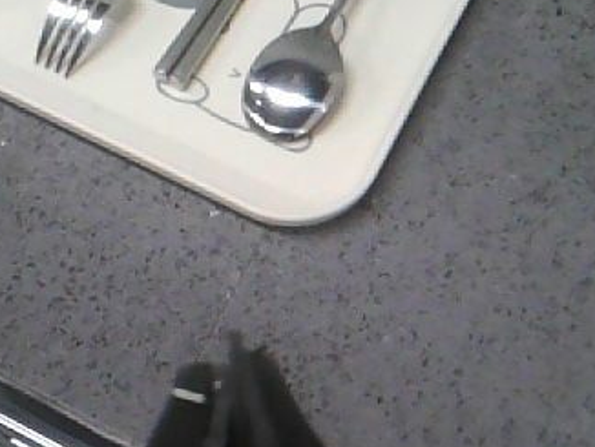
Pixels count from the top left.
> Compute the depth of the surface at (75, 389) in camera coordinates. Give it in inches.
11.8
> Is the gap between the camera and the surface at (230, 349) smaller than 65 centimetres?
Yep.
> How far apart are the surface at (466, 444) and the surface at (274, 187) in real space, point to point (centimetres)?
11.1
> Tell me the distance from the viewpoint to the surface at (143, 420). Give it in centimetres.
29.6
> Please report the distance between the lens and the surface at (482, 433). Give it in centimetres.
30.2
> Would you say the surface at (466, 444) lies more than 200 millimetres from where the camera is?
Yep.
